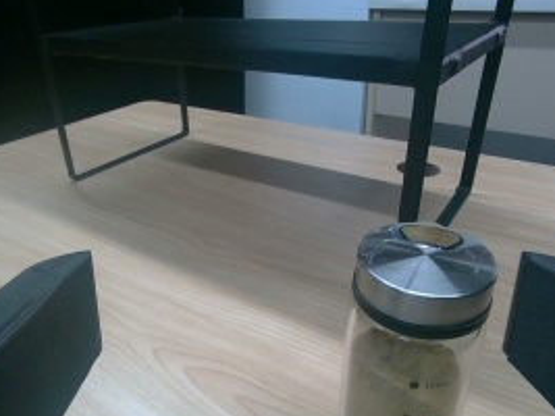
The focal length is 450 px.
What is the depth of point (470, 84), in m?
1.58
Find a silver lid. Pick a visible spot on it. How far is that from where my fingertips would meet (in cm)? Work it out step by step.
Where the fingertips would meet: pixel (296, 265), depth ≈ 11.2 cm
Silver lid: pixel (425, 275), depth ≈ 20.2 cm
Forward = object depth − fingertip depth = 20.2 − 11.2 = 9.0 cm
Right of the fingertips ≈ 6.4 cm
Down from the fingertips ≈ 1.0 cm
Total distance = √(forward² + right² + down²) = √(9.0² + 6.4² + 1.0²) = 11.1 cm
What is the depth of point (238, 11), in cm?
183.1
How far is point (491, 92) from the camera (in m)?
0.48
